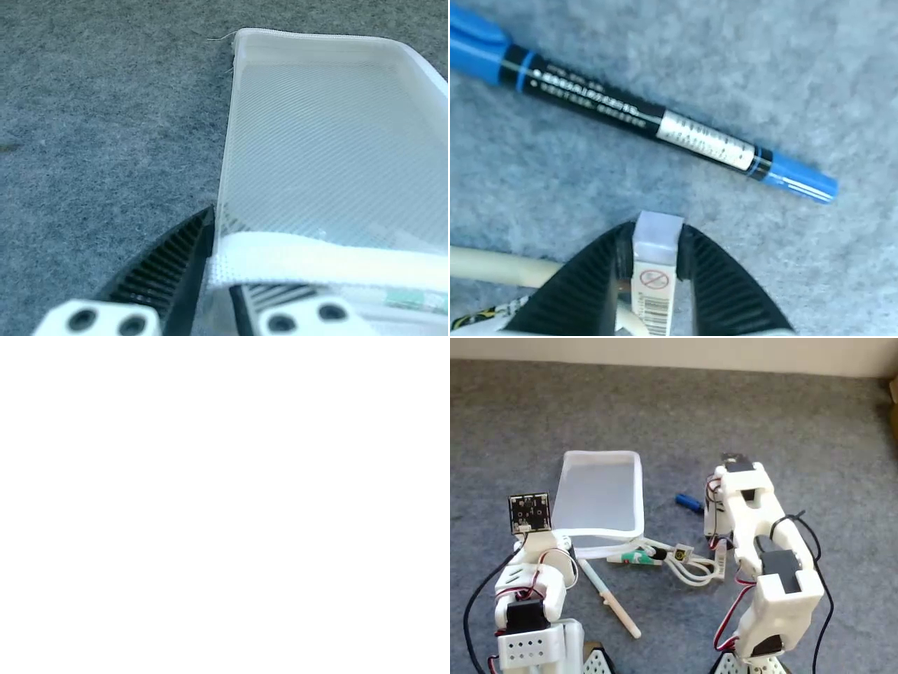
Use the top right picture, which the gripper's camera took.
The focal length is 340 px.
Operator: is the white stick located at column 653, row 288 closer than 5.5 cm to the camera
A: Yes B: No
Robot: B
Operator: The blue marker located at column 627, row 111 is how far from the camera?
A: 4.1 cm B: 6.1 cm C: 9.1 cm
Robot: C
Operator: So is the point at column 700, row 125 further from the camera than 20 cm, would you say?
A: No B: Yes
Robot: A
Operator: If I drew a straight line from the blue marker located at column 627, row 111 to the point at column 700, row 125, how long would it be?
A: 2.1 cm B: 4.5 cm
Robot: A
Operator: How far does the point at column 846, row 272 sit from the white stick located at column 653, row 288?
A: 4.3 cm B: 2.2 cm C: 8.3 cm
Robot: C
